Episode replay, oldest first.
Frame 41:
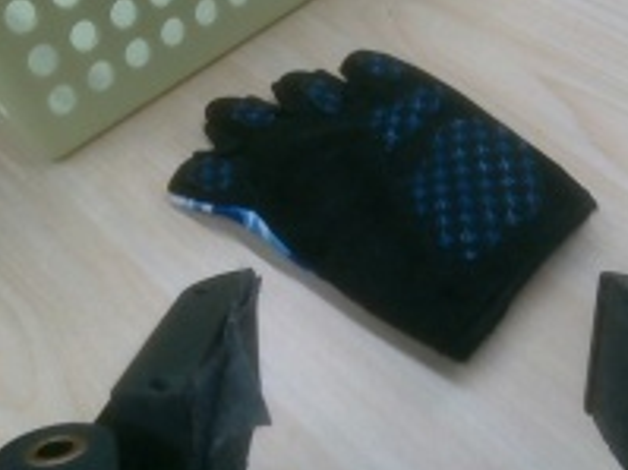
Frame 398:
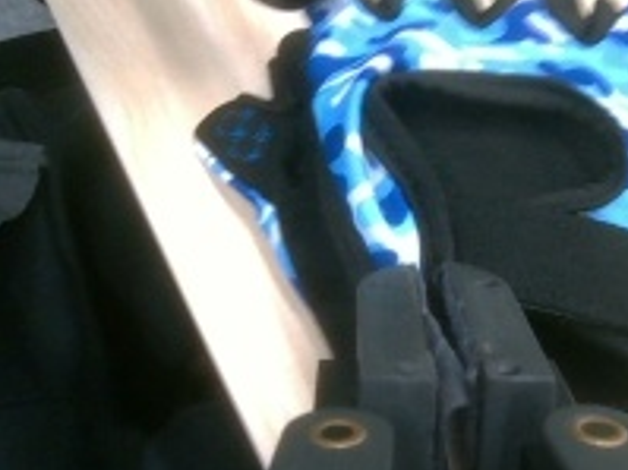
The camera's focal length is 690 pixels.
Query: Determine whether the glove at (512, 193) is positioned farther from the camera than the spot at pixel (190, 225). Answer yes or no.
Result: No.
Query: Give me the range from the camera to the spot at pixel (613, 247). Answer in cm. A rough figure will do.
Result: 12
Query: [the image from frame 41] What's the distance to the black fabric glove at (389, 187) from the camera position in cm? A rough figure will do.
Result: 21
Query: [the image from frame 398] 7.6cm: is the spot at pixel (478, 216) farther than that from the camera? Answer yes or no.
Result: Yes.
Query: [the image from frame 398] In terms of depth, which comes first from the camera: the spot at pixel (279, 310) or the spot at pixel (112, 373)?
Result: spot at pixel (279, 310)
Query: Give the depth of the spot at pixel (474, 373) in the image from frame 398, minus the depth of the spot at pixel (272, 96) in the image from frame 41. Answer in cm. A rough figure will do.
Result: -18
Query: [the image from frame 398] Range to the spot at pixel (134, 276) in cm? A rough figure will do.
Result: 29
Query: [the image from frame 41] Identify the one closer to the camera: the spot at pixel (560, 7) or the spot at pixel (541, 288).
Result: spot at pixel (541, 288)
